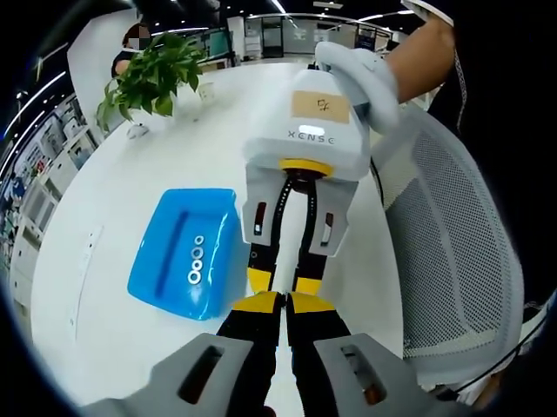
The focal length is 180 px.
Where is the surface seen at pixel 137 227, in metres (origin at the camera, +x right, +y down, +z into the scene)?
(-0.270, 0.033, 0.266)

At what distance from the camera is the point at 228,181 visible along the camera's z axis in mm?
325

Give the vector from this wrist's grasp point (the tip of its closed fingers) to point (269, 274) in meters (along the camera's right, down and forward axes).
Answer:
(-0.014, -0.004, 0.031)

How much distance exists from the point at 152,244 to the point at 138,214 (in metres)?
0.136

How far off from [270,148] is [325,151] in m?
0.024

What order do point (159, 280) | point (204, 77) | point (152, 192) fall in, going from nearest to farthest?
1. point (159, 280)
2. point (152, 192)
3. point (204, 77)

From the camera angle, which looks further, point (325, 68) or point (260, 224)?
point (260, 224)

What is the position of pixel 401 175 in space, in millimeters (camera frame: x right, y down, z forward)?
(240, -67, 310)

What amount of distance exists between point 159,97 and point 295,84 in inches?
20.99

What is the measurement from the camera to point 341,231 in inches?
5.57

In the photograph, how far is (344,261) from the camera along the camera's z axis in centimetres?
22.8

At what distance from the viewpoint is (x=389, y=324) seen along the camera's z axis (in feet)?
0.558

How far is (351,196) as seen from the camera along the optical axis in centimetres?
13.7

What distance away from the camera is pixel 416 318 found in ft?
0.596

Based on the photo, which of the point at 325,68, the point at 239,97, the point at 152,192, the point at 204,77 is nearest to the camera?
the point at 325,68

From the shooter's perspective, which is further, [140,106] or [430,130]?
[140,106]

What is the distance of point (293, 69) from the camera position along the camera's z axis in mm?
975

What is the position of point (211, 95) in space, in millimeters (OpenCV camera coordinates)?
(-277, -449, 583)

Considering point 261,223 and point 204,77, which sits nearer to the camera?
point 261,223

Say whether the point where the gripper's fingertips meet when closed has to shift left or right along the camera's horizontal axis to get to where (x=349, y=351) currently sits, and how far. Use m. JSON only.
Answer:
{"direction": "right", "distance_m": 0.021}

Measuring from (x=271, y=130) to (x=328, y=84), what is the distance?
0.038m

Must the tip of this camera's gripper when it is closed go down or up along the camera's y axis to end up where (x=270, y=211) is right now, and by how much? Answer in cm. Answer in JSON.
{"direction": "up", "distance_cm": 5.7}

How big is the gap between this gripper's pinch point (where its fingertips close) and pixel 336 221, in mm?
67

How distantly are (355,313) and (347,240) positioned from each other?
0.103 metres

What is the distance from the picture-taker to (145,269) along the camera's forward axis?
0.187 m

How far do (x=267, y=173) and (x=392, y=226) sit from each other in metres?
0.310

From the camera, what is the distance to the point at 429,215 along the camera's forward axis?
23.1 cm
